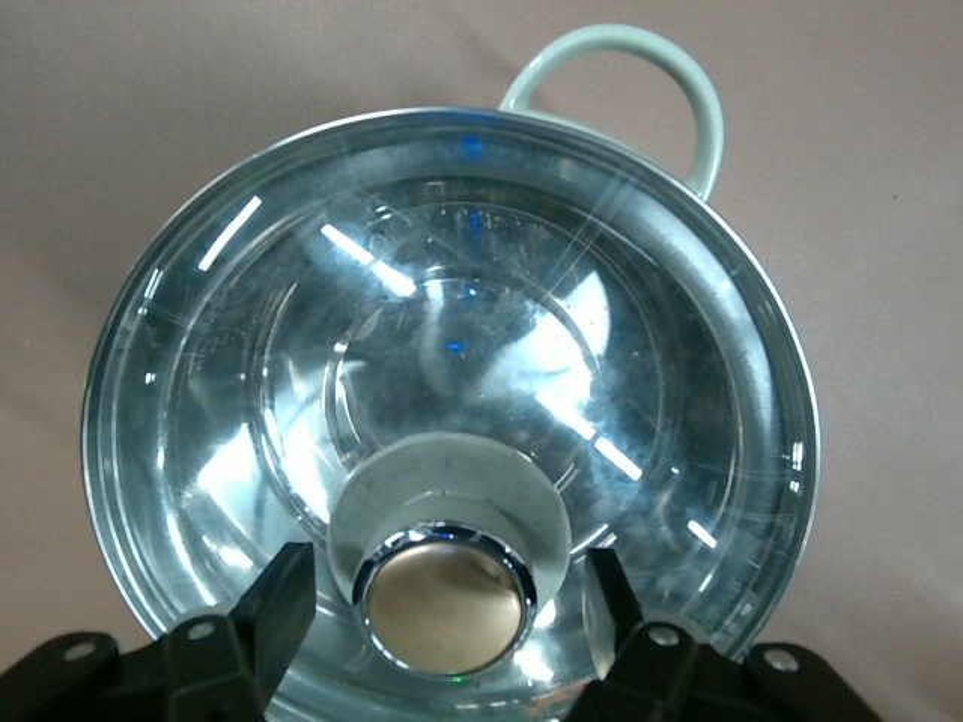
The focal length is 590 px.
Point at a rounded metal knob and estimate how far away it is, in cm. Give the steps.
Location: (447, 606)
Opposite edges: (377, 641), (511, 574)
Apparent size = sqrt((511 - 377)^2 + (641 - 574)^2) = 150 px
Physical size ≈ 3.5 cm
Distance = focal length * physical size / apparent size = 590 * 3.5 / 150 = 13.8 cm
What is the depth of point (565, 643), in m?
0.226
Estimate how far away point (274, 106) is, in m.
0.286
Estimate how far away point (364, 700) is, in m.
0.229
